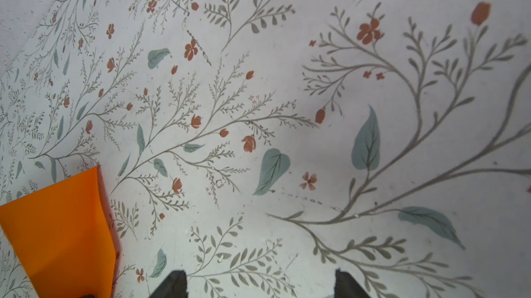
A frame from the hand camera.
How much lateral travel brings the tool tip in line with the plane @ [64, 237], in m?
0.190m left
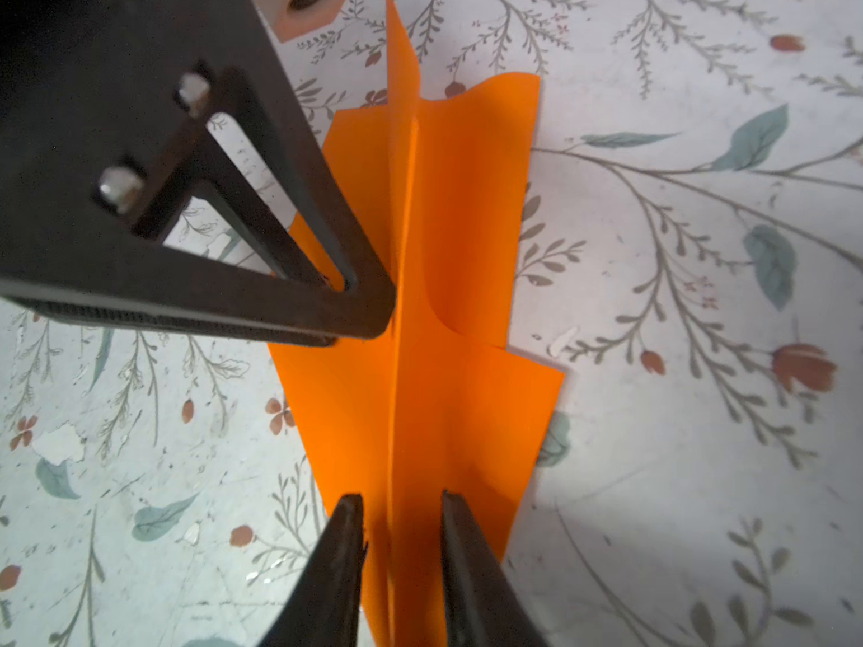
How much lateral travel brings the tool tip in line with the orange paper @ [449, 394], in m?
0.014m right
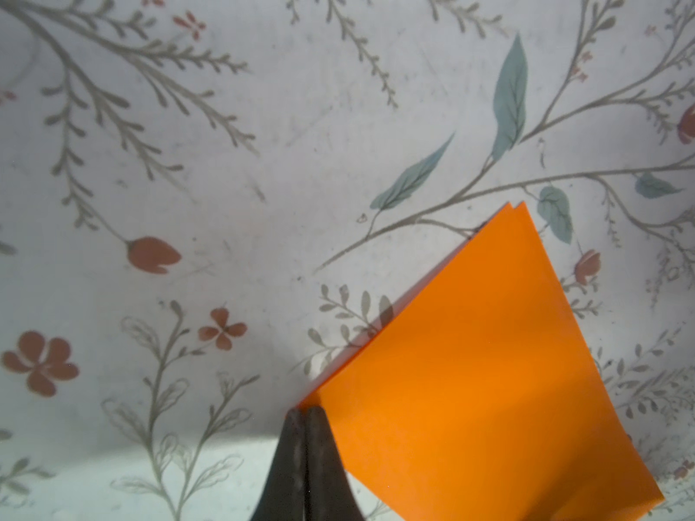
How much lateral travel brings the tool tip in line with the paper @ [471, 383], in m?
0.061m right
